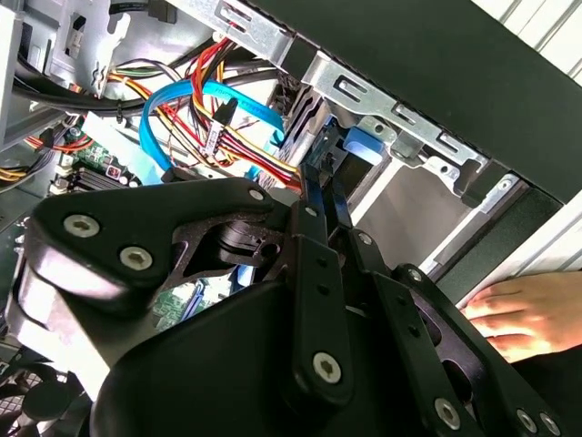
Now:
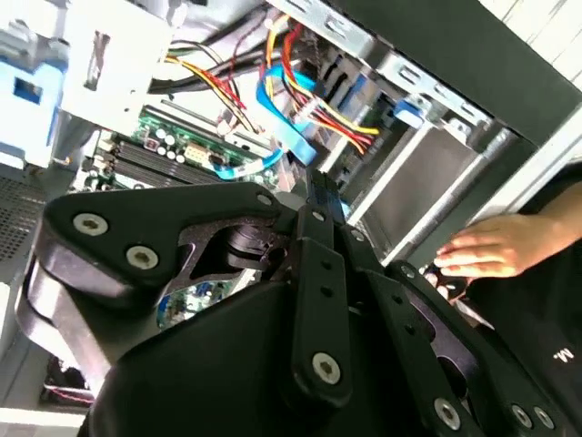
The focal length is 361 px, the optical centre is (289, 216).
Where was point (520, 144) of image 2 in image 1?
[534, 196]
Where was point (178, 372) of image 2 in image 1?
on the gripper
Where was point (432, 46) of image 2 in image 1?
[378, 47]
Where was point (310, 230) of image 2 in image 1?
on the gripper
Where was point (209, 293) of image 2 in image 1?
hidden
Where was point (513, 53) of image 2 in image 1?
[509, 60]
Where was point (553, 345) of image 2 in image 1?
out of view
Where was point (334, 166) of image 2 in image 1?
hidden
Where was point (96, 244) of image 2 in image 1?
on the gripper
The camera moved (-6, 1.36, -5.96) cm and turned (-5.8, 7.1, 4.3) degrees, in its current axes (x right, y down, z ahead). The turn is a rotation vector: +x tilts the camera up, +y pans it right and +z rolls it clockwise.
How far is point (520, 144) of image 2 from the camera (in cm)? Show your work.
Match in image 1: (534, 196)
Lens distortion: small
Corrected for the turn = (534, 196) rotated by (5.8, -7.1, -4.3) degrees = (473, 146)
Parallax in x = 473 - 520 = -47 px
Pixels from centre = 473 - 289 = 184 px
Depth = (focal length * move right - pixels from centre * move ahead) / parallax = (361 * (-6) - 184 * (-5.96)) / (-47) = (-2166 - (-1096.64)) / (-47) = -1069.36 / (-47) = 22.8 cm
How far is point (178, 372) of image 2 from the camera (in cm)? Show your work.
Match in image 1: it moves with the camera, so can't triangulate
Depth by eye ≈ 6.0 cm
